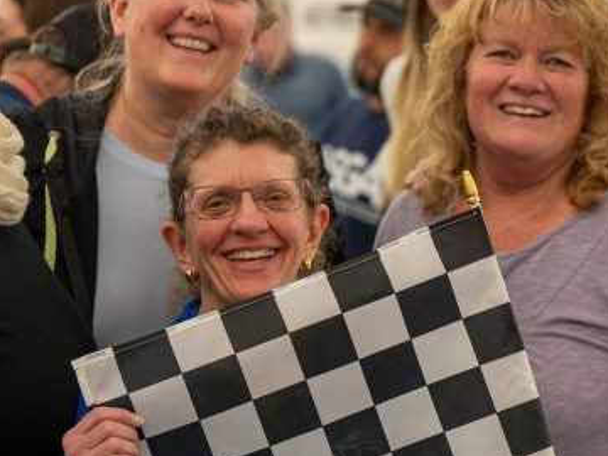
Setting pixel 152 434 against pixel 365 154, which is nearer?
pixel 152 434

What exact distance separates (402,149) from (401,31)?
1.84 metres

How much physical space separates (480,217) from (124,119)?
0.91 meters

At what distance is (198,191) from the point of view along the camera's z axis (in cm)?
272

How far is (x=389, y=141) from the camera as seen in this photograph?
522 cm

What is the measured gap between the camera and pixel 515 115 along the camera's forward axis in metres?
2.91

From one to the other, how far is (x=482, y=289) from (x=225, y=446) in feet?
1.37

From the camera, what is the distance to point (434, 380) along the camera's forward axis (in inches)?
103

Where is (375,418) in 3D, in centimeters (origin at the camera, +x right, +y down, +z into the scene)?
(10, 27, 260)

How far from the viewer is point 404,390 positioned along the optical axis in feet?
8.55

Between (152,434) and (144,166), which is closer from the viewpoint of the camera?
(152,434)

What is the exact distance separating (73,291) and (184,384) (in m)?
0.52

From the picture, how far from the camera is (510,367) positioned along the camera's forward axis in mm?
2585

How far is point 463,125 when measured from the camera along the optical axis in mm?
3065

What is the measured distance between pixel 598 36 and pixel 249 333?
77 cm

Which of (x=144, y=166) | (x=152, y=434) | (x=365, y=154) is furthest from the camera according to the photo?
(x=365, y=154)

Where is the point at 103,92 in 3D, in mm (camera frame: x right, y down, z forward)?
(-363, -247, 3354)

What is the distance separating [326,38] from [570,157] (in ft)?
27.7

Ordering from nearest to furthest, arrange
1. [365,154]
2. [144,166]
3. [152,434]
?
1. [152,434]
2. [144,166]
3. [365,154]

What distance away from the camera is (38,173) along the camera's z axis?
3.09 meters

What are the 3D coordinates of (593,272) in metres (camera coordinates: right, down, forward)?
(0.43, 0.07, 2.82)

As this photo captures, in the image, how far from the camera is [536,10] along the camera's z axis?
9.50 feet

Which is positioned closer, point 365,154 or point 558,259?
point 558,259
